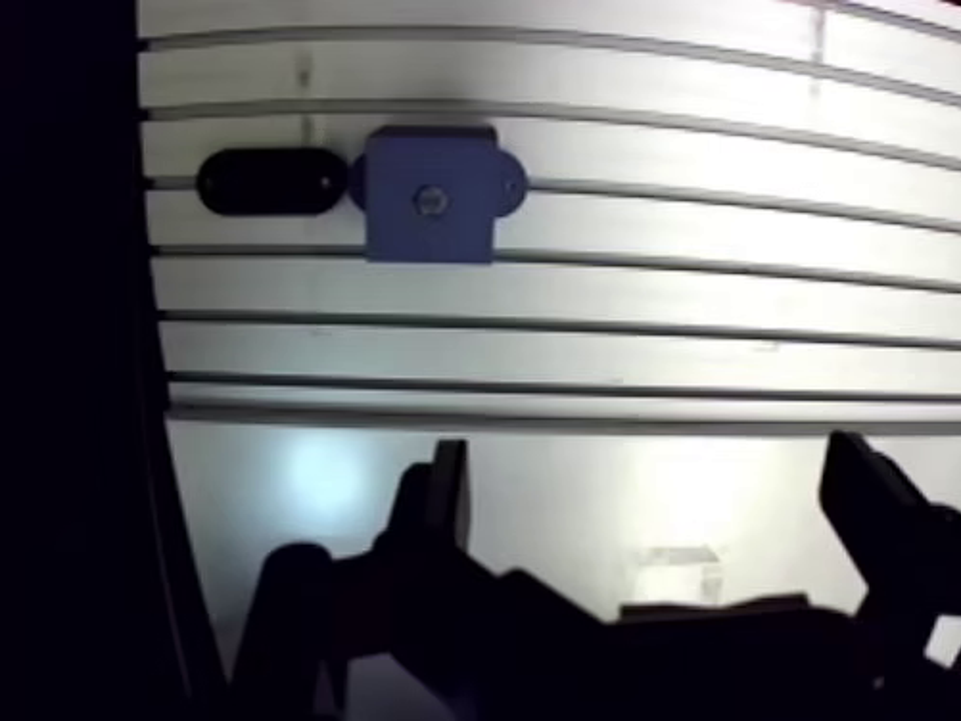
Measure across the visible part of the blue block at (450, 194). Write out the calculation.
Physical span ≈ 11.5 cm
Endpoints: (351, 194), (526, 194)
Span in the image = 526 − 351 = 175 px
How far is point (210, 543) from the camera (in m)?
0.573
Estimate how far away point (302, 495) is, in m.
0.557
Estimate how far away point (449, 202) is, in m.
0.413
